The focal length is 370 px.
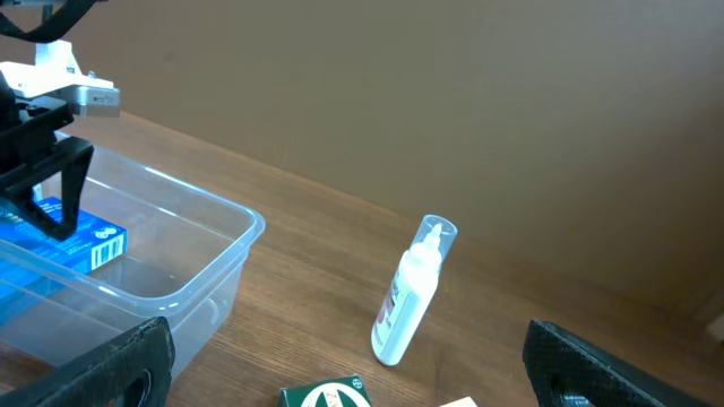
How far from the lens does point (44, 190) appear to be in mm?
289

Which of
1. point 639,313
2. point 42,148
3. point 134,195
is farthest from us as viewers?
point 639,313

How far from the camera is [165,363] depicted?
0.090 m

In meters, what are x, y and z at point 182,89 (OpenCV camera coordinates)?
(-0.298, -0.190, 0.617)

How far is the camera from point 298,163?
24.94 inches

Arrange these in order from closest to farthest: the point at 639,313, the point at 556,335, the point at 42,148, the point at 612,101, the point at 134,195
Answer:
the point at 556,335 → the point at 42,148 → the point at 134,195 → the point at 612,101 → the point at 639,313

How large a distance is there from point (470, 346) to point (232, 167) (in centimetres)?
43.5

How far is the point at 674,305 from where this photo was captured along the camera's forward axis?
61.1 cm

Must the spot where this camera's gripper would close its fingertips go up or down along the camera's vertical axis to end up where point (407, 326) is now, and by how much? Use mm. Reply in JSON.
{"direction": "down", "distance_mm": 70}

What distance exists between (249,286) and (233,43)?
1.304 feet

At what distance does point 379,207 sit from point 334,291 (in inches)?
9.88

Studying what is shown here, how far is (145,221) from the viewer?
0.338 m

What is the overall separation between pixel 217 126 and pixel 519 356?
567 mm

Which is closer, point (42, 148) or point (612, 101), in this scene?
point (42, 148)

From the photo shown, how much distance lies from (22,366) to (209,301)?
0.400 ft

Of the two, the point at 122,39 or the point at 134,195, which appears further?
the point at 122,39

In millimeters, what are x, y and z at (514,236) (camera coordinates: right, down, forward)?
(261, 58, 616)

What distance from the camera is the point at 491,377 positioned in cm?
35.9

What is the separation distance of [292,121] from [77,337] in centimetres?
44.2

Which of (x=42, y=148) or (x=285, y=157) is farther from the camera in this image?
(x=285, y=157)

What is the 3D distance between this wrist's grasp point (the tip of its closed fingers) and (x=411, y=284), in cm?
21.0

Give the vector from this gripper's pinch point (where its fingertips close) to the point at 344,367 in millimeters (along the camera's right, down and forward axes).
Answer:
(-12, 109, 222)

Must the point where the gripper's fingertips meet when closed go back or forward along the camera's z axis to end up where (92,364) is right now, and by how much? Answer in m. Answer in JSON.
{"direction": "back", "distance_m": 0.029}

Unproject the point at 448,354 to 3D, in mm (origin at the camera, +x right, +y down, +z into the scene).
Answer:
(91, 154, 370)

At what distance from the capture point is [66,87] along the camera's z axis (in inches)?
9.94

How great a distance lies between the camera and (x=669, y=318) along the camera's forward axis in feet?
1.962

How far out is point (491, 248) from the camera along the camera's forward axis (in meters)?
0.625
